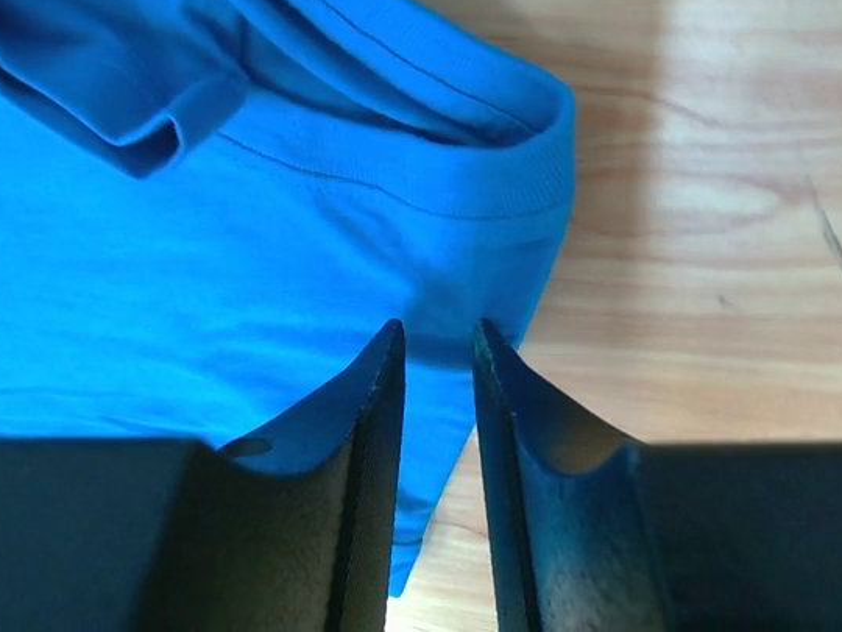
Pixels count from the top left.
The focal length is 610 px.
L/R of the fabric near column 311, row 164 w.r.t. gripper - left
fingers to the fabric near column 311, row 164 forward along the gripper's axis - 2.3 cm
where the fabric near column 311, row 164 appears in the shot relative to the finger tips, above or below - above
